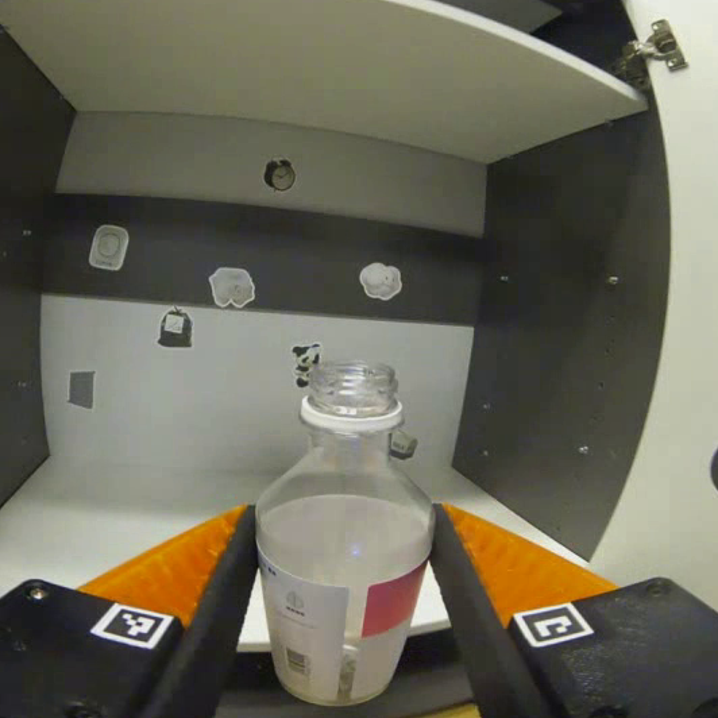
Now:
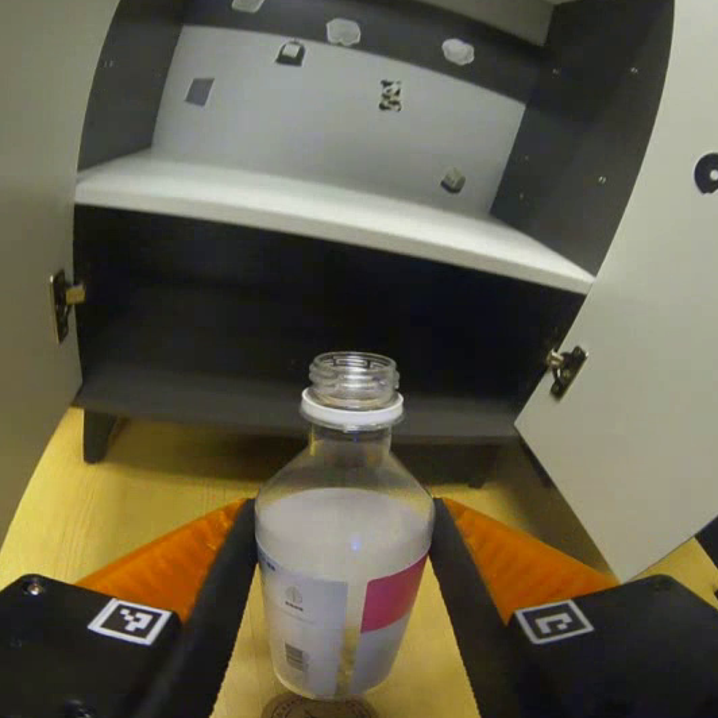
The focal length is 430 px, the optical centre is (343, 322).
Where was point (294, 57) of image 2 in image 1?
[180, 333]
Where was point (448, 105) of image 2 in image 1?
[381, 355]
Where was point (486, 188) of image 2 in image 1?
[442, 445]
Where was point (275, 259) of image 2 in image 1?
hidden
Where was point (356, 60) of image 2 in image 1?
[256, 323]
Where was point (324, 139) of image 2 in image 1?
[240, 429]
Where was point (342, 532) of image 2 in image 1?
moved
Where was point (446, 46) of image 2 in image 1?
[364, 277]
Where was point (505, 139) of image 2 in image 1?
[455, 385]
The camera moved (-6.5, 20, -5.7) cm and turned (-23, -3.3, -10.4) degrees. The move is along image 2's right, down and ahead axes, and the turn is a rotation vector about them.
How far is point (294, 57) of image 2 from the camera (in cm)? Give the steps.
In image 1: (180, 333)
Lens distortion: too large to triangulate
Depth ~ 44.7 cm
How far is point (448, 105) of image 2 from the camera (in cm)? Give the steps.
In image 1: (381, 355)
Lens distortion: too large to triangulate
Depth ~ 51.2 cm
